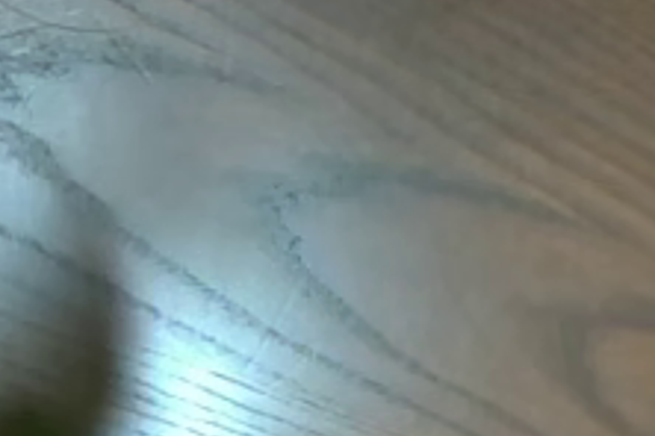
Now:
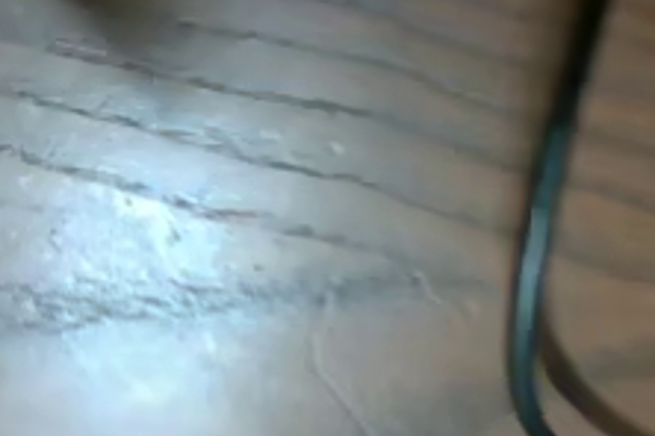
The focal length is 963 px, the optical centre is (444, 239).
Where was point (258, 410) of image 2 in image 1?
out of view
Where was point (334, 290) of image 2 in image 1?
out of view
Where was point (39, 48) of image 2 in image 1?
out of view
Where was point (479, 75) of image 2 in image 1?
out of view
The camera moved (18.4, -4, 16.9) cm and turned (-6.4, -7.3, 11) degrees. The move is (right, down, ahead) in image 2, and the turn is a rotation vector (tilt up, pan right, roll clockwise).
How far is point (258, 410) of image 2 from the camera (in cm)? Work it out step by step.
Same point in image 1: out of view, so can't triangulate
Depth: about 16.9 cm
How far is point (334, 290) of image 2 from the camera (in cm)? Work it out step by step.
Same point in image 1: out of view, so can't triangulate
Depth: about 15.9 cm
